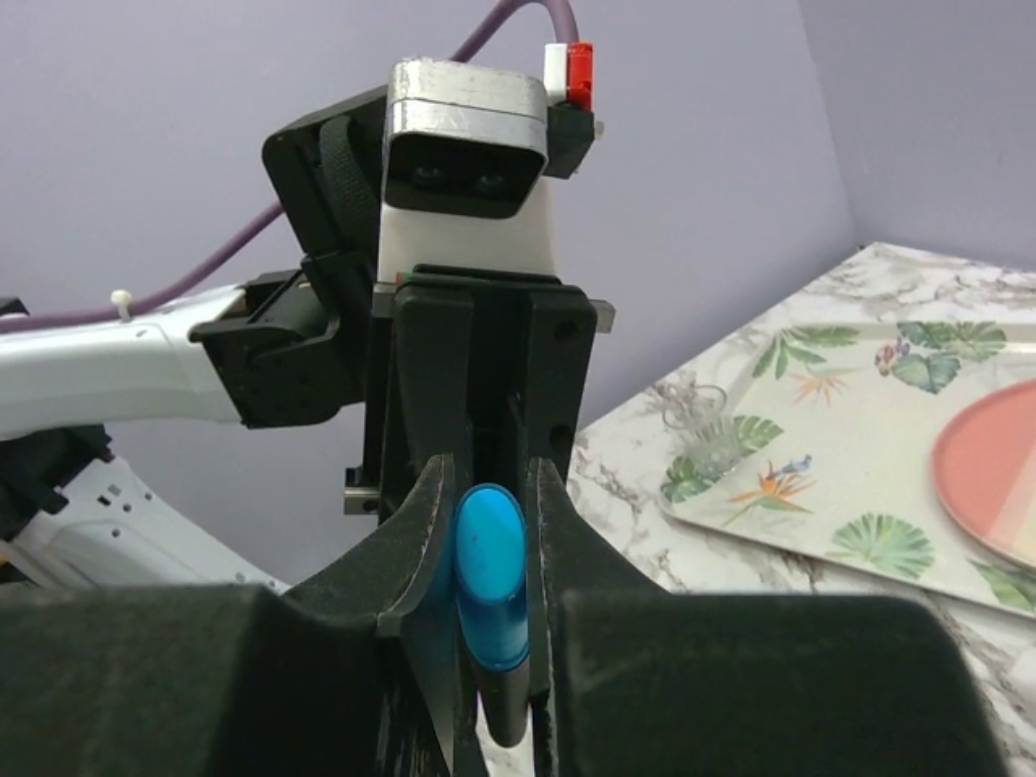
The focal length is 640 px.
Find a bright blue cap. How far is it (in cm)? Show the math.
Location: (491, 525)
Endpoints: (488, 484), (494, 669)
Apparent size = √((494 − 488)² + (669 − 484)²) = 185 px
Real size ≈ 3.4 cm
Distance from the camera = focal length × real size ÷ apparent size = 640 × 3.4 ÷ 185 = 11.8 cm
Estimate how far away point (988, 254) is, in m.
0.689
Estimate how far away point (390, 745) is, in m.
0.066
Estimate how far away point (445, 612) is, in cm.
9.7
